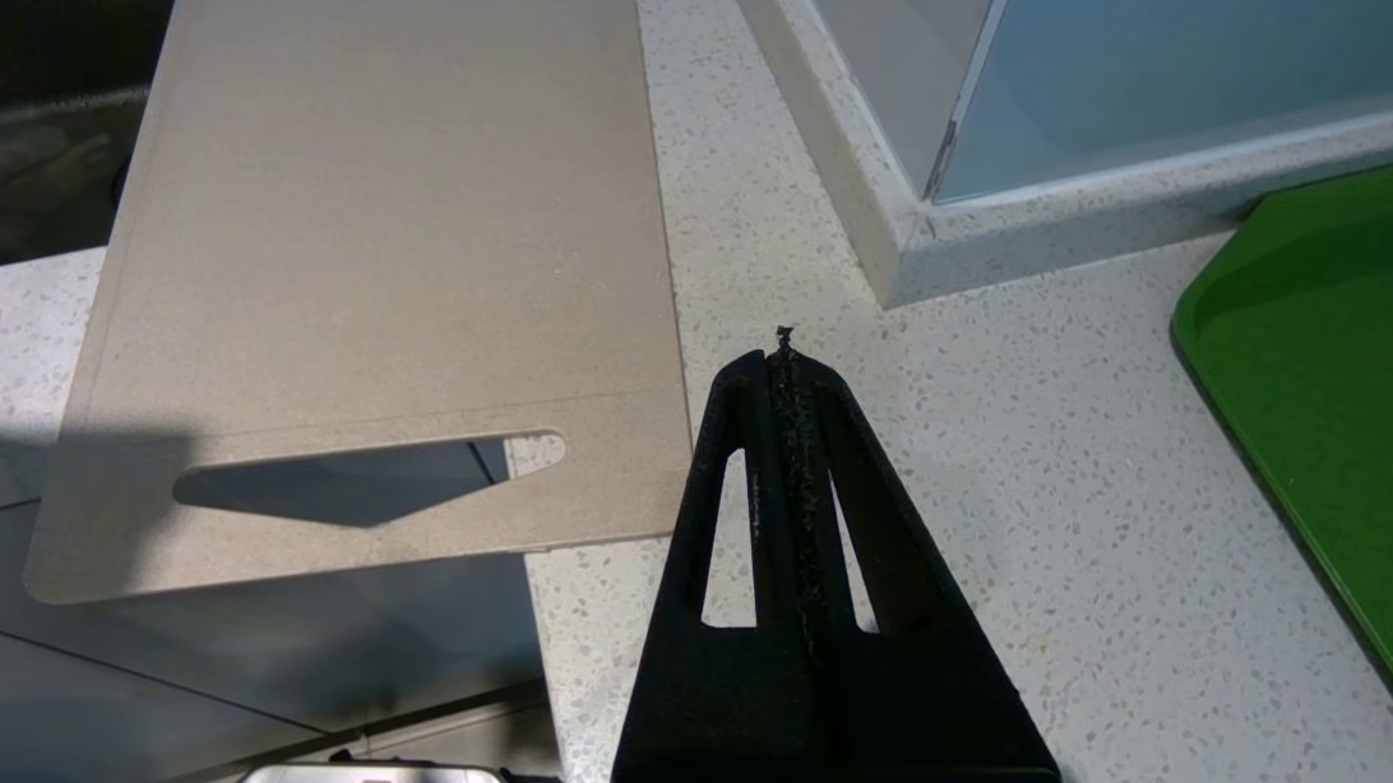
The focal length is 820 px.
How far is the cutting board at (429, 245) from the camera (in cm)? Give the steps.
Physical span ≈ 24.8 cm
Opposite edges: (101, 282), (661, 220)
Span in pixels = √((661 − 101)² + (282 − 220)²) = 563 px
Distance = focal length × physical span / span in pixels = 820 × 24.8 / 563 = 36.1 cm
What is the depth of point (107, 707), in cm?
67.8
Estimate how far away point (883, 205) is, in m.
0.313
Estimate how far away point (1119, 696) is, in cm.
27.6
